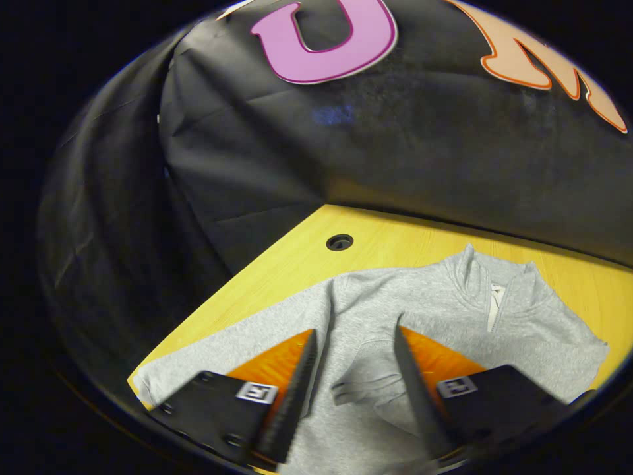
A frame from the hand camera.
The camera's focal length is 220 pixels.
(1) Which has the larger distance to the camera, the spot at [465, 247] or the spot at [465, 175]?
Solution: The spot at [465, 247]
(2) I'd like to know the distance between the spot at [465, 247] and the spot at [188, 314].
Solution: 38 in
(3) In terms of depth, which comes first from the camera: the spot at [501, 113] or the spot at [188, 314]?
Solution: The spot at [501, 113]
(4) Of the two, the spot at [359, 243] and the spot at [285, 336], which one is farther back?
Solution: The spot at [359, 243]
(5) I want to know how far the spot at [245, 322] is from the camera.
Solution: 11 in
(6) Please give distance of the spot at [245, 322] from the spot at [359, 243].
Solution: 10 in
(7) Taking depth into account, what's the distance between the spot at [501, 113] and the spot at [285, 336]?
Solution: 18 in
